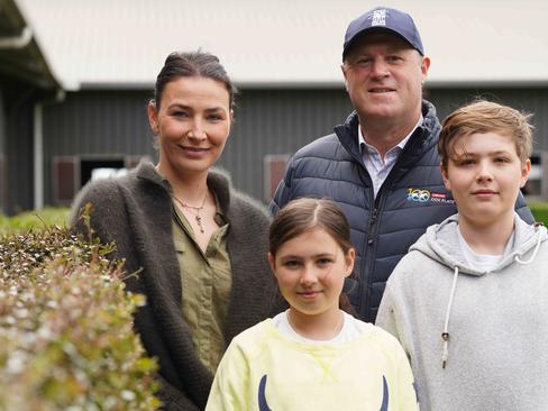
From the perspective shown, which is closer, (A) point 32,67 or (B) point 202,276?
(B) point 202,276

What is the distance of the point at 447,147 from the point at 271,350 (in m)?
0.96

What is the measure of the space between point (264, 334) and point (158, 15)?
23.5 m

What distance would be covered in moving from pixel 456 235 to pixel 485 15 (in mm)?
23763

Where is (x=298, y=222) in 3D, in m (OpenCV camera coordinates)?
(0.08, 0.06, 3.19)

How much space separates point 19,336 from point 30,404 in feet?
1.30

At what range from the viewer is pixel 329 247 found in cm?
316

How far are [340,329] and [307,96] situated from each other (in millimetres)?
17790

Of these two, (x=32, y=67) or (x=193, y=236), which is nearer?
(x=193, y=236)

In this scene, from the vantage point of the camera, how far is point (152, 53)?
73.6 ft

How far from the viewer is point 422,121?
400 centimetres

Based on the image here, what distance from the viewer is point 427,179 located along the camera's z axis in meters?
3.92

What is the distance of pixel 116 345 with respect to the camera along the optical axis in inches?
79.5

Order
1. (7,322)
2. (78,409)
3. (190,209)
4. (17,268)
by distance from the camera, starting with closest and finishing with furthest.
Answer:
(78,409)
(7,322)
(17,268)
(190,209)

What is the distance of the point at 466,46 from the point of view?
23253 mm

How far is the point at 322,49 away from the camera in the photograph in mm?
22943

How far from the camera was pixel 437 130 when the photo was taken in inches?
159

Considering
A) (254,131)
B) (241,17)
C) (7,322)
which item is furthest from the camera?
(241,17)

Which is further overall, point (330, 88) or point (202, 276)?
point (330, 88)

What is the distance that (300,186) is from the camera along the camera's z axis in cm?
421

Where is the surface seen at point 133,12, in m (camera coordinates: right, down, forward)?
(-3.62, -4.94, 25.77)

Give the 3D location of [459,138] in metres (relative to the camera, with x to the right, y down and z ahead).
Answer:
(0.63, -0.23, 3.38)

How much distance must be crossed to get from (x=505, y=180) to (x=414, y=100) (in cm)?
79
